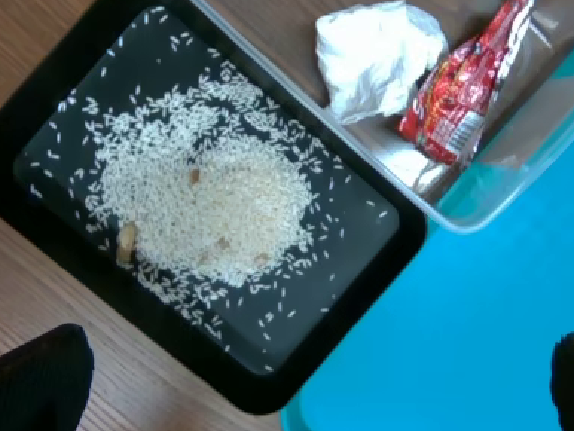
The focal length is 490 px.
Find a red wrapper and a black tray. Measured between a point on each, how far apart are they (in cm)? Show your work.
Red wrapper: pixel (443, 121), depth ≈ 33.8 cm
Black tray: pixel (11, 147), depth ≈ 33.8 cm
Gap across the image ≈ 30.5 cm
Depth gap = 33.8 - 33.8 = 0.0 cm
Total distance = √(gap across the image² + depth gap²) = √(30.5² + 0.0²) = 30.5 cm
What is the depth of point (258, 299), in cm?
36.3
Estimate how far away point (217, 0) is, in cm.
35.4
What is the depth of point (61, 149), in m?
0.349
